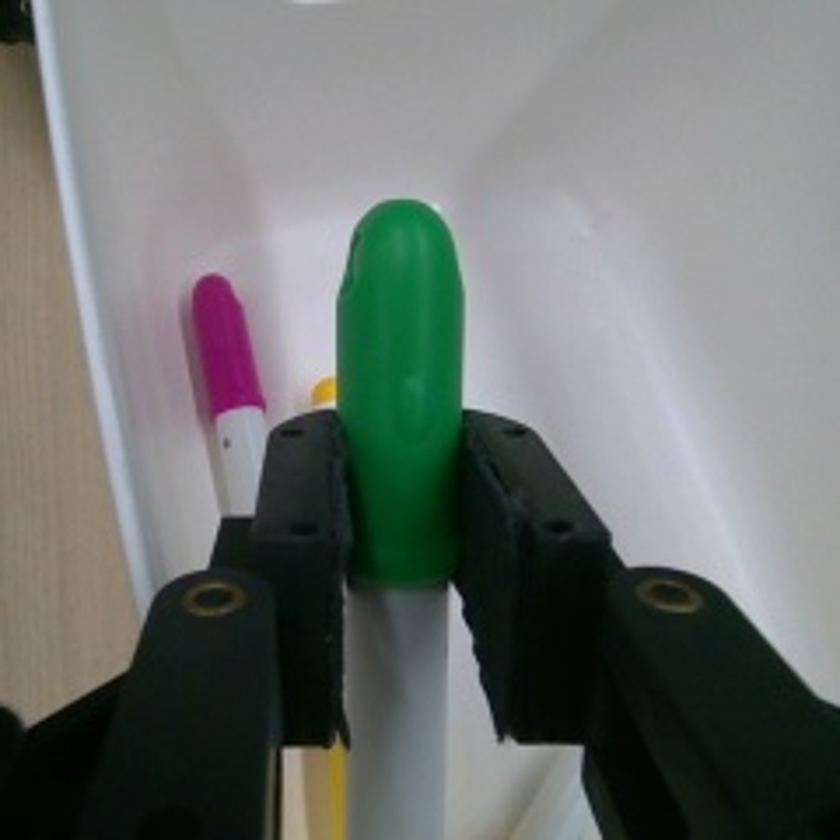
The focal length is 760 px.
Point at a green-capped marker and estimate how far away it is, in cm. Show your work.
Location: (400, 306)
Edge pixels: (341, 393), (460, 393)
Span in pixels = 460 - 341 = 119 px
True span ≈ 1.6 cm
Depth = focal length × true span / span in pixels = 760 × 1.6 / 119 = 10.2 cm
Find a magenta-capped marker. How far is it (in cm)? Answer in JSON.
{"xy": [229, 372], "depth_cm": 22.2}
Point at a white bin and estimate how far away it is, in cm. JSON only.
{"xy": [750, 187], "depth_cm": 21.6}
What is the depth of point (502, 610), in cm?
7.9
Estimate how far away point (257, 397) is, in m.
0.222
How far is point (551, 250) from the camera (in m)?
0.267
